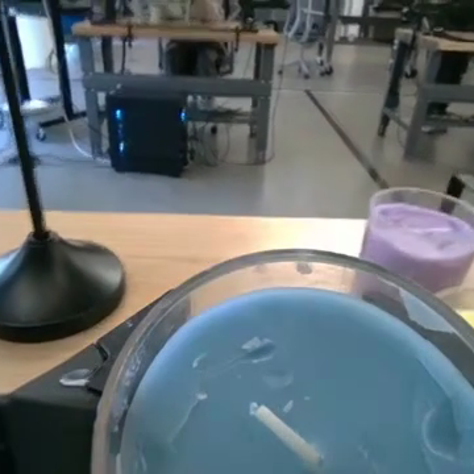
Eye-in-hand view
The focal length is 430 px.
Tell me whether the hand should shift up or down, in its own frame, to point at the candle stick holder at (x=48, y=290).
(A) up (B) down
B
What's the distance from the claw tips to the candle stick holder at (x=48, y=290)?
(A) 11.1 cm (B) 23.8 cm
A
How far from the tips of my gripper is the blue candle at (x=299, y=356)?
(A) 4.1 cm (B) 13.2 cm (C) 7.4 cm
A
